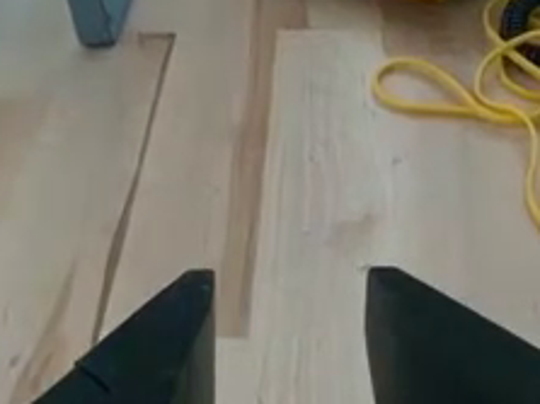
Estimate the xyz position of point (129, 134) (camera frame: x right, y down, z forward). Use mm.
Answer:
(-53, -25, 289)

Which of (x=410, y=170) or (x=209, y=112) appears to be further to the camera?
(x=209, y=112)

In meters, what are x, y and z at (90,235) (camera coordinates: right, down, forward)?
(-0.059, 0.011, 0.255)

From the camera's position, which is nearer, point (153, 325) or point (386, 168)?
point (153, 325)

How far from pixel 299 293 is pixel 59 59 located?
0.519 feet

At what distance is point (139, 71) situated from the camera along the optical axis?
12.42 inches

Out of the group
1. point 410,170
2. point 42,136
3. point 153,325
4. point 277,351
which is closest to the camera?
point 153,325

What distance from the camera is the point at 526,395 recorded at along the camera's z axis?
71 millimetres

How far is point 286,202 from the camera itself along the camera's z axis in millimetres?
261

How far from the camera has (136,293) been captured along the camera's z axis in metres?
0.24

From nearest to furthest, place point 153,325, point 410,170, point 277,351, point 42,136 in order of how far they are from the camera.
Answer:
point 153,325, point 277,351, point 410,170, point 42,136

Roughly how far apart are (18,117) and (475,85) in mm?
175

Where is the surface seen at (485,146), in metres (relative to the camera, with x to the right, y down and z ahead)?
(0.074, -0.020, 0.275)

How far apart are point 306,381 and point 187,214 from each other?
7.2 cm

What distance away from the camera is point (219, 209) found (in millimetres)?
260

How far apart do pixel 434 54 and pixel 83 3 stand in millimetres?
142

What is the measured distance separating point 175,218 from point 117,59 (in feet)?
0.32

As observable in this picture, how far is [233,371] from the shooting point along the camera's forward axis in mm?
217

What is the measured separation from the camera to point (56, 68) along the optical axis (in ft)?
1.05

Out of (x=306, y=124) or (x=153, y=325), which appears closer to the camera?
(x=153, y=325)

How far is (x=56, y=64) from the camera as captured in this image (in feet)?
1.06

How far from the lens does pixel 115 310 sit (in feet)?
0.77
